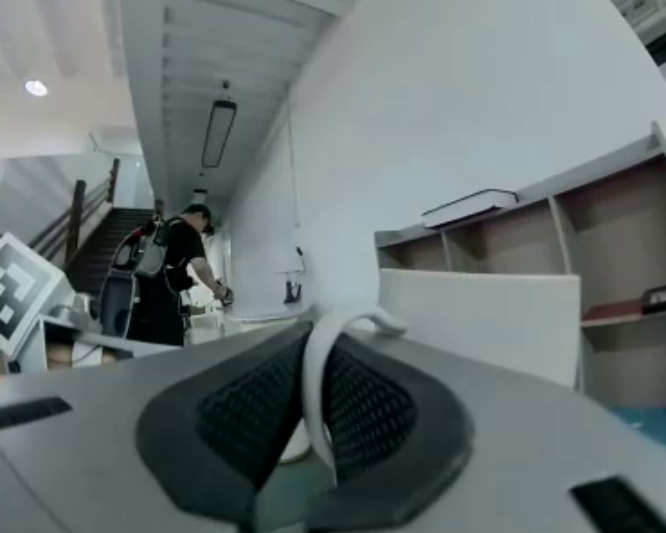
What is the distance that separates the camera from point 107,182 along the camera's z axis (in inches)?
159.91

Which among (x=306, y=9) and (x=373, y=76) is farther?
(x=306, y=9)

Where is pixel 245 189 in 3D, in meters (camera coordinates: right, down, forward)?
(-1.242, -1.047, 3.606)

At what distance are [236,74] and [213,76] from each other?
0.216 m

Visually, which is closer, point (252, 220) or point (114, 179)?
point (252, 220)

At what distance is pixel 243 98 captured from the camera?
2.208m

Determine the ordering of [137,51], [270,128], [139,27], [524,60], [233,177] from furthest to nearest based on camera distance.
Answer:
[233,177] → [270,128] → [137,51] → [139,27] → [524,60]

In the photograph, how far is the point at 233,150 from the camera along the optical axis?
309.0 cm

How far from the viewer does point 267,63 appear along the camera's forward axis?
1823mm

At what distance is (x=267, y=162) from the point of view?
274.4 centimetres

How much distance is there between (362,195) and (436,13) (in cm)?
88.4

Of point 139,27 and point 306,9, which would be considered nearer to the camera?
point 139,27

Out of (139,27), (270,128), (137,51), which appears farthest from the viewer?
(270,128)

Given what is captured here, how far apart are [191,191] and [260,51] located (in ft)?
10.022

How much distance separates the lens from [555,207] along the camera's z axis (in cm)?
47.9

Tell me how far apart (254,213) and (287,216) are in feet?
3.719

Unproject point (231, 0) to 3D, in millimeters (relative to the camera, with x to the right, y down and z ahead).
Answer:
(-688, -1718, 1172)

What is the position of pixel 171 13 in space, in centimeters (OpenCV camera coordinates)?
(-112.6, -165.5, 114.6)

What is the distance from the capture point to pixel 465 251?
0.786 m

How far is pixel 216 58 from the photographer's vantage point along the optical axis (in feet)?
5.467

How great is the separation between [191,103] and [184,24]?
0.956 meters

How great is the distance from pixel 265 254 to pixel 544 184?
2.561 m

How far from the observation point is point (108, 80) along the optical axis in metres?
2.048
